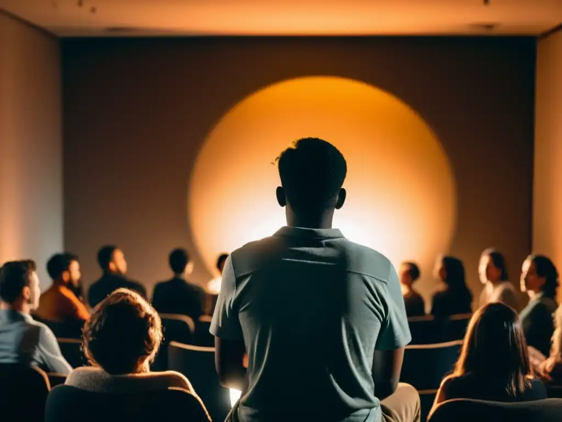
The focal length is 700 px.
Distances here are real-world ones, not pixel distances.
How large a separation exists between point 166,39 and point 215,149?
127cm

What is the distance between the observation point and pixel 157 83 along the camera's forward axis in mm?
7406

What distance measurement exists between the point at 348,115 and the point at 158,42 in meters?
2.15

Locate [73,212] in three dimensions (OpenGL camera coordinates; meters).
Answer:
(-2.22, -0.02, -7.48)

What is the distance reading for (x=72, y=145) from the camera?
7.50m

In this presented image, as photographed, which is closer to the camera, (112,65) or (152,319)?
(152,319)

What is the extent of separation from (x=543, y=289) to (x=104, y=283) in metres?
2.89

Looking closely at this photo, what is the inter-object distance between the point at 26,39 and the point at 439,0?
3767mm

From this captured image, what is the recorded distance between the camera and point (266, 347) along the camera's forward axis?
4.46 feet

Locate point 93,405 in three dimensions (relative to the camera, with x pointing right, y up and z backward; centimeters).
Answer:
(-45, -47, -169)

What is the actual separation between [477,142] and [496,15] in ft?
4.93

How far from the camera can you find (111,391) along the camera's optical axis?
1.74 meters

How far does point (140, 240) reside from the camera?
7418 mm

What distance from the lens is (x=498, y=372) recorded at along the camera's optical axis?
2180mm

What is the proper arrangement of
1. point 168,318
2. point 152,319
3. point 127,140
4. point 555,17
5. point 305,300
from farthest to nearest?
point 127,140, point 555,17, point 168,318, point 152,319, point 305,300

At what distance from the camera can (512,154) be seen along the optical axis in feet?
24.1

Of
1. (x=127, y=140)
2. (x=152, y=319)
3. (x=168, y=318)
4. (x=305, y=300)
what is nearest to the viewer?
(x=305, y=300)

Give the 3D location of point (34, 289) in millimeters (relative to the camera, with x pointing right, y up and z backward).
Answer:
(-1142, -363, -3246)

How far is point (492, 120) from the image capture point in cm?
734

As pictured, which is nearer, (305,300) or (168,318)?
(305,300)

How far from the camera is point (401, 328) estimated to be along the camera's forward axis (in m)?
1.43

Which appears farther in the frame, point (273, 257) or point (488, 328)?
point (488, 328)

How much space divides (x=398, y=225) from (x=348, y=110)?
1.32m
